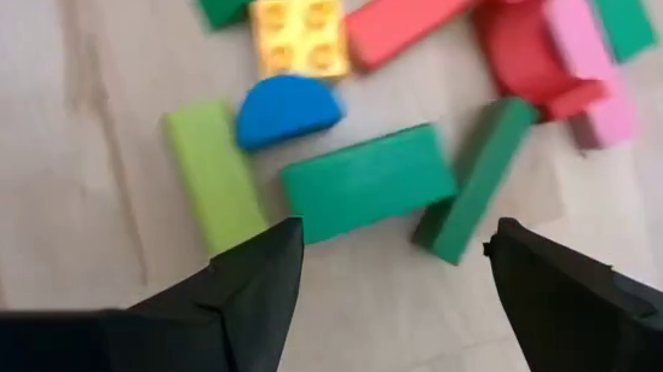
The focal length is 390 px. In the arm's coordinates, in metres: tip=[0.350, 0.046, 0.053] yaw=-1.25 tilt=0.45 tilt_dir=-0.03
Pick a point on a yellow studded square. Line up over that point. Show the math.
Yellow studded square: pixel (295, 18)
Where the gripper would land: (378, 221)
Offset right in the picture: about -0.031 m
Offset up in the picture: about 0.077 m
Picture right, in the arm's axes = (cos(yaw), sin(yaw)) = (cos(-1.25), sin(-1.25)) = (0.315, -0.949)
Picture up, in the arm's axes = (-sin(yaw), cos(yaw)) = (0.949, 0.315)
Move = offset right * picture right + offset up * picture up = -0.031 * (0.315, -0.949) + 0.077 * (0.949, 0.315) = (0.063, 0.054) m
New position = tip + move = (0.350, 0.046) + (0.063, 0.054) = (0.413, 0.100) m
Distance to move = sqrt(0.063^2 + 0.054^2) = 0.083 m
Lined up to begin with (within 0.02 m)? 0.083 >= 0.02, so no
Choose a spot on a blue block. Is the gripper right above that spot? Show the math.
Blue block: pixel (290, 108)
Where the gripper would land: (378, 221)
Offset right in the picture: about -0.032 m
Offset up in the picture: about 0.041 m
Picture right, in the arm's axes = (cos(yaw), sin(yaw)) = (cos(-1.25), sin(-1.25)) = (0.315, -0.949)
Picture up, in the arm's axes = (-sin(yaw), cos(yaw)) = (0.949, 0.315)
Move = offset right * picture right + offset up * picture up = -0.032 * (0.315, -0.949) + 0.041 * (0.949, 0.315) = (0.029, 0.043) m
New position = tip + move = (0.350, 0.046) + (0.029, 0.043) = (0.379, 0.089) m
Distance to move = sqrt(0.029^2 + 0.043^2) = 0.052 m
Lined up (within 0.02 m)? 0.052 >= 0.02, so no
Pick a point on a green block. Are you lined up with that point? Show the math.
Green block: pixel (365, 184)
Where the gripper would land: (378, 221)
Offset right in the picture: about -0.005 m
Offset up in the picture: about 0.014 m
Picture right, in the arm's axes = (cos(yaw), sin(yaw)) = (cos(-1.25), sin(-1.25)) = (0.315, -0.949)
Picture up, in the arm's axes = (-sin(yaw), cos(yaw)) = (0.949, 0.315)
Move = offset right * picture right + offset up * picture up = -0.005 * (0.315, -0.949) + 0.014 * (0.949, 0.315) = (0.012, 0.009) m
New position = tip + move = (0.350, 0.046) + (0.012, 0.009) = (0.362, 0.055) m
Distance to move = sqrt(0.012^2 + 0.009^2) = 0.015 m
Lined up (within 0.02 m)? 0.015 < 0.02, so yes
